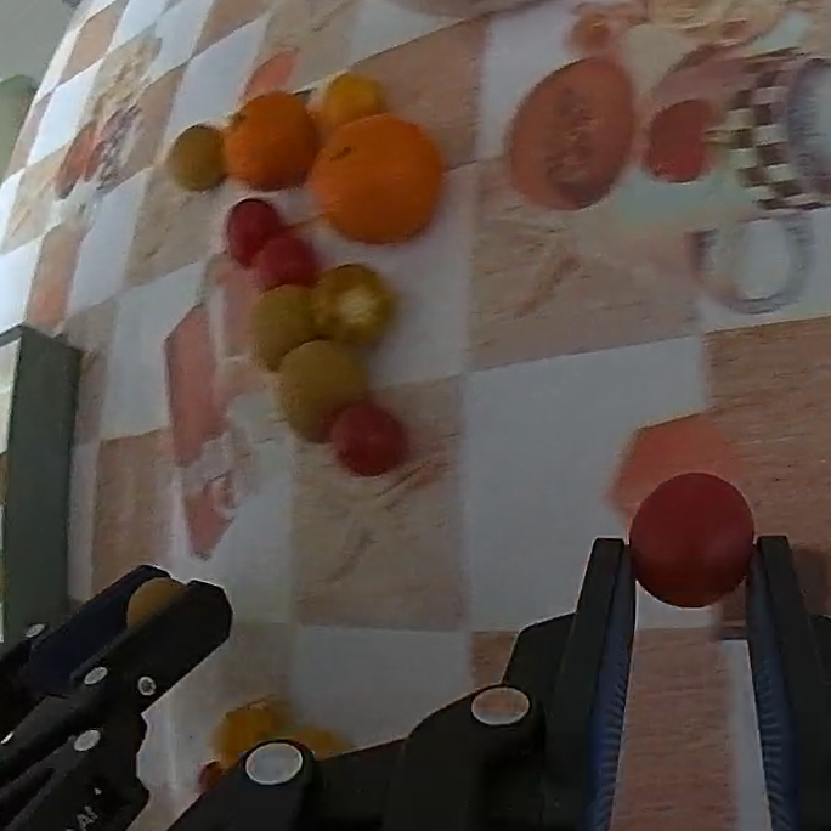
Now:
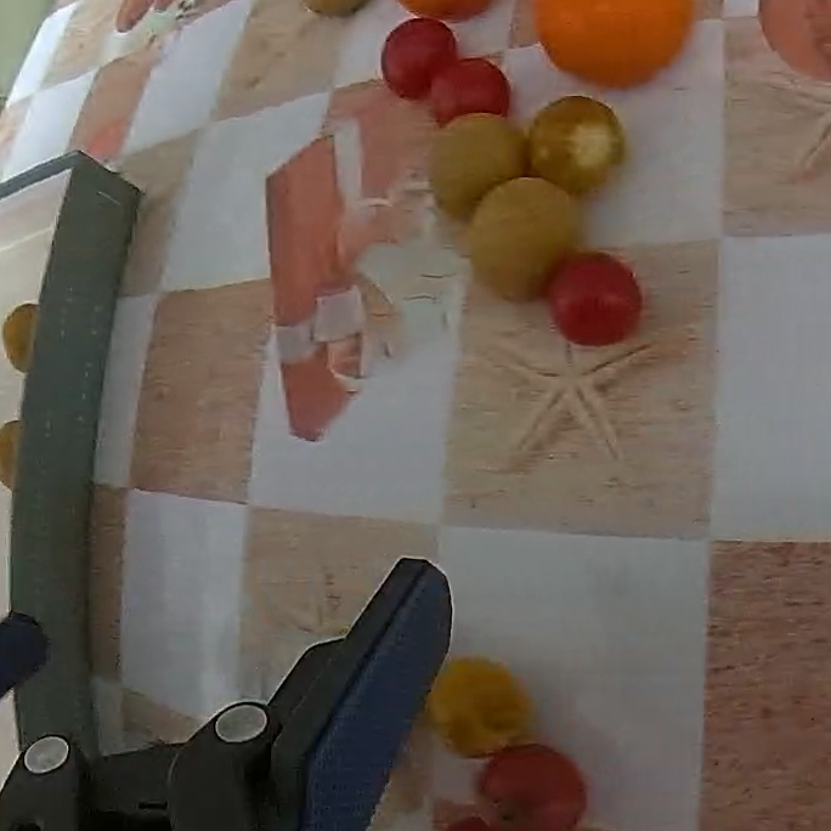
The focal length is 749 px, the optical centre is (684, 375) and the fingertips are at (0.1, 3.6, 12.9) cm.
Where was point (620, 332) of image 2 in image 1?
[390, 464]
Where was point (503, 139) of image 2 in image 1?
[295, 309]
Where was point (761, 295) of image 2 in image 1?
[494, 421]
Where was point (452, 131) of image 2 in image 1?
[268, 303]
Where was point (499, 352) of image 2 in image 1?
[320, 482]
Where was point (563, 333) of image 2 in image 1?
[347, 467]
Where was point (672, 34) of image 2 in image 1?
[425, 191]
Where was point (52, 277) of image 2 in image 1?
[14, 433]
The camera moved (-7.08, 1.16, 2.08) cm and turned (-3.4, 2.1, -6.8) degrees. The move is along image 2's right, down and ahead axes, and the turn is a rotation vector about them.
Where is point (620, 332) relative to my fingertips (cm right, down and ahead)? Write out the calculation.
In image 1: (390, 464)
Lens distortion: too large to triangulate
Depth by eye ≈ 15.5 cm
Right of the camera = (x - centre x) · depth / focal length = (620 - 684) · 15.5 / 749 = -1.3 cm
Down from the camera = (y - centre y) · depth / focal length = (332 - 375) · 15.5 / 749 = -0.9 cm
Offset = (right, down, depth) - fingertips = (-1.3, -0.9, 15.5) - (0.1, 3.6, 12.9) = (-1.4, -4.5, 2.6) cm
Would closing now pinch that exact spot? no
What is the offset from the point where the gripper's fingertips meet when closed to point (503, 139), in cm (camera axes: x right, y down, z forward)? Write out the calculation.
In image 1: (295, 309)
Lens distortion: too large to triangulate
Depth by eye ≈ 16.3 cm
Right of the camera ≈ -4.2 cm
Down from the camera ≈ -5.4 cm
Offset = (right, down, depth) - fingertips = (-4.2, -5.4, 16.3) - (0.1, 3.6, 12.9) = (-4.3, -9.0, 3.4) cm
Would closing now pinch that exact spot? no
